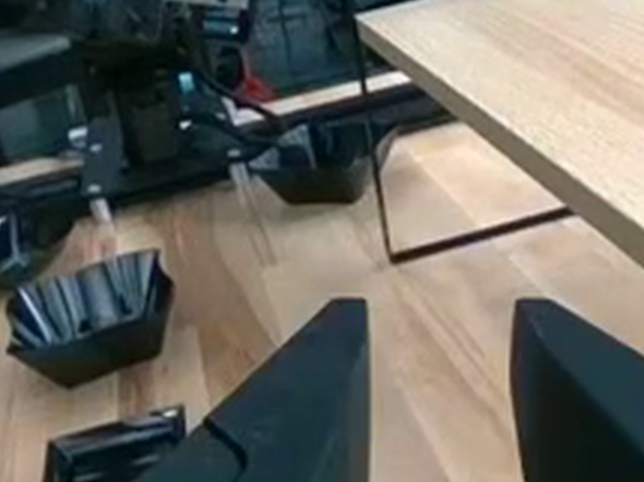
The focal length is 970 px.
shallower of the spot at pixel (588, 465) and the spot at pixel (115, 133) = The spot at pixel (588, 465)
shallower of the spot at pixel (552, 148) and the spot at pixel (486, 387) = The spot at pixel (552, 148)
shallower of the spot at pixel (274, 474) and the spot at pixel (229, 217) = The spot at pixel (274, 474)
